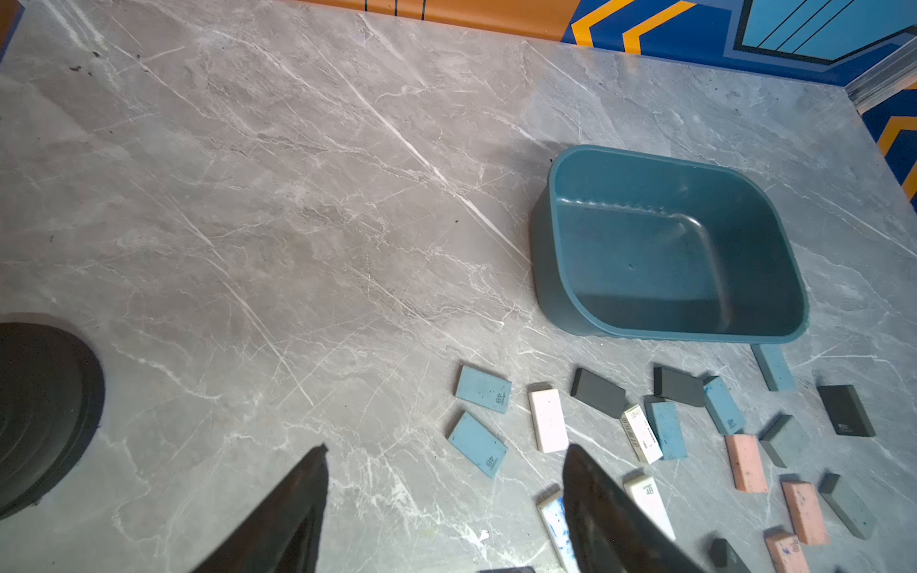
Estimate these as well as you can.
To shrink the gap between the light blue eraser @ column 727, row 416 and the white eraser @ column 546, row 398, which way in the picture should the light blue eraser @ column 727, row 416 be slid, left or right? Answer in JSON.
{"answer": "left"}
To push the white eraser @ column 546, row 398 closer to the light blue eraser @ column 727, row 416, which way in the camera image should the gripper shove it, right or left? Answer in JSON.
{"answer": "right"}
